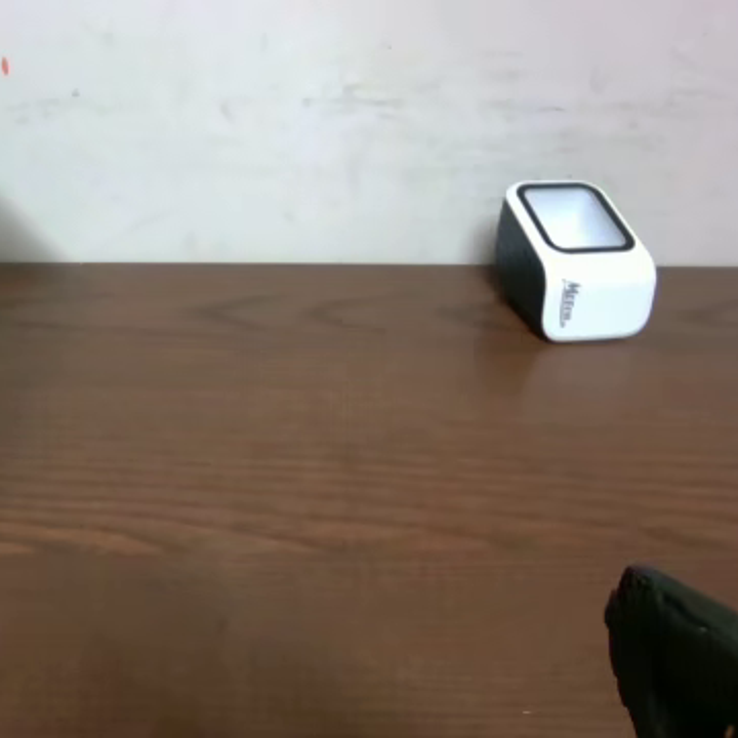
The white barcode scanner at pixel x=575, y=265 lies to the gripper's right.
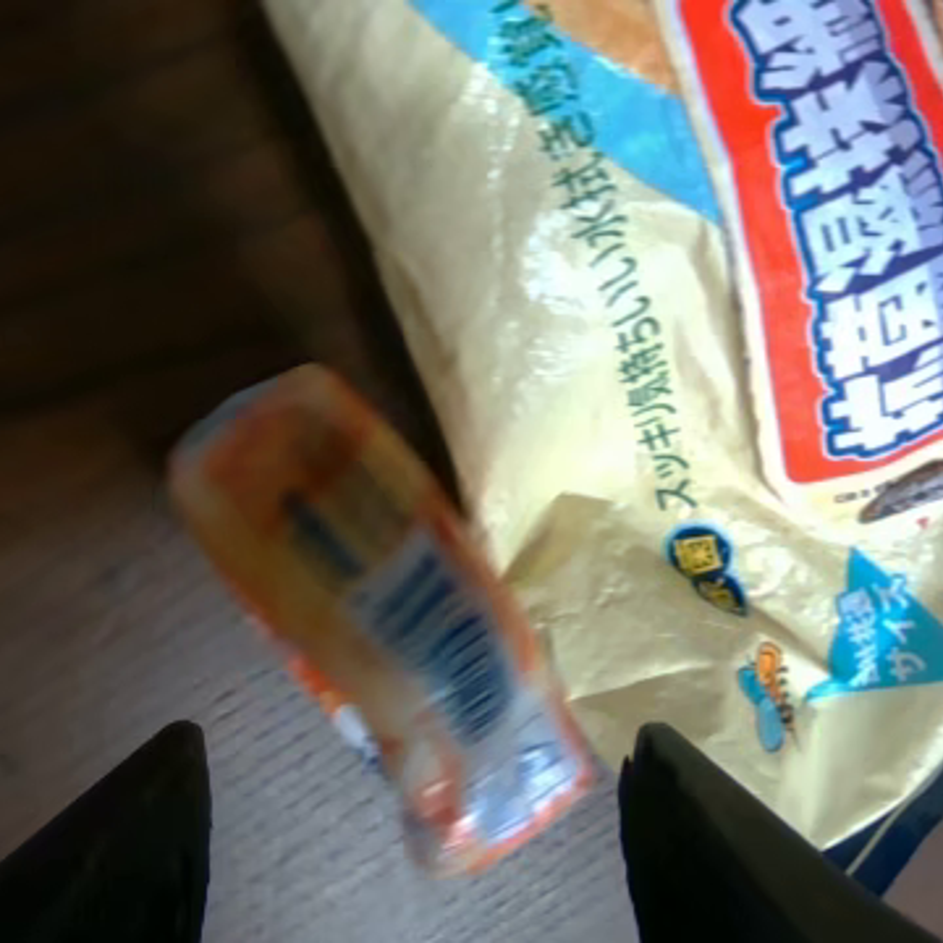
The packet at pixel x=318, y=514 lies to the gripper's left.
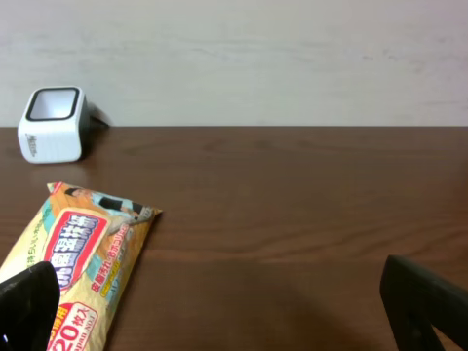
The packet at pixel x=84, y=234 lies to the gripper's left.
